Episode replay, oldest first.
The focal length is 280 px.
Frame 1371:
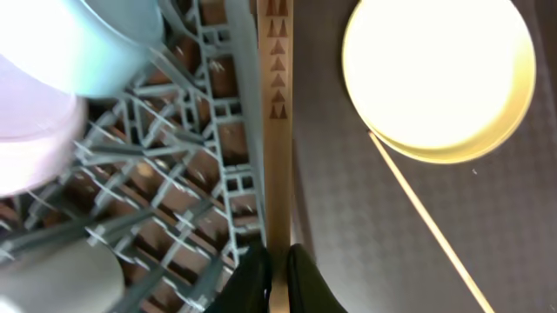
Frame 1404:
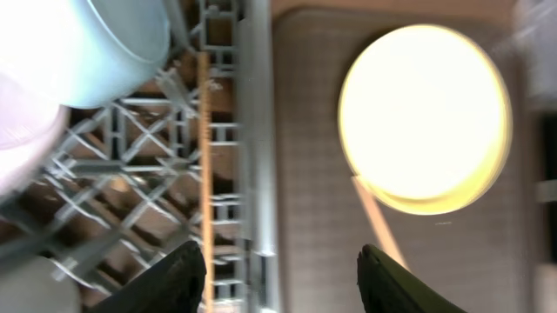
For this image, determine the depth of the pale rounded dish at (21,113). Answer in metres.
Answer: 0.154 metres
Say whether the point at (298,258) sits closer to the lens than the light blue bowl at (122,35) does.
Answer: No
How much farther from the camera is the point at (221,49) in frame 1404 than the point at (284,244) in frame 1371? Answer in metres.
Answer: 0.158 metres
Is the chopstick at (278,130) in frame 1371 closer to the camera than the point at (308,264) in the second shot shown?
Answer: Yes
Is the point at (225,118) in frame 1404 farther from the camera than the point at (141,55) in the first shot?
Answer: Yes
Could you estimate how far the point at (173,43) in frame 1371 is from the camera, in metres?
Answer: 0.253 metres
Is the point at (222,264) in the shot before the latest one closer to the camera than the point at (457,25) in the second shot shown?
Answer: Yes
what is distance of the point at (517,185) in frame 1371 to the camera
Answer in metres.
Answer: 0.283 metres
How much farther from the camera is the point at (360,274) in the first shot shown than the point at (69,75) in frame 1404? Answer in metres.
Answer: 0.127 metres
